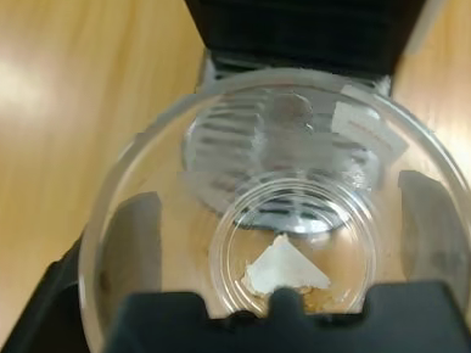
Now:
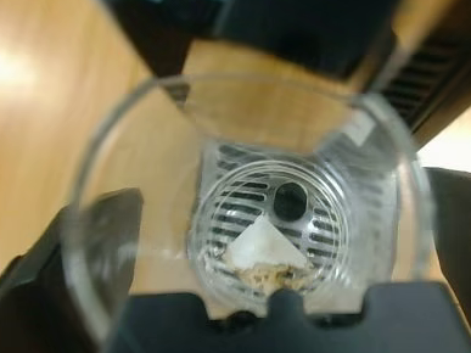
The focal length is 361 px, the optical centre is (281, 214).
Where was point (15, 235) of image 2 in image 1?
[24, 173]
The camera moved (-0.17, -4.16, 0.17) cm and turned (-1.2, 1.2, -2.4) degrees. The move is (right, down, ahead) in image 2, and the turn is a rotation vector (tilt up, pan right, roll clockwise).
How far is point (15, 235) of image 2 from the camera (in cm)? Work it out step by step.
In image 1: (24, 173)
Lens distortion: small
Without the rotation = (24, 173) rotated by (1.2, -1.2, 2.4) degrees = (14, 154)
Disparity in y = 154 − 235 = -81 px
Pixels from centre = 154 − 214 = -60 px
Depth = (focal length × move down − pixels from centre × move ahead) / disparity = (361 × (-4.16) − (-60) × 0.17) / (-81) = (-1501.76 − (-10.2)) / (-81) = -1491.56 / (-81) = 18.4 cm
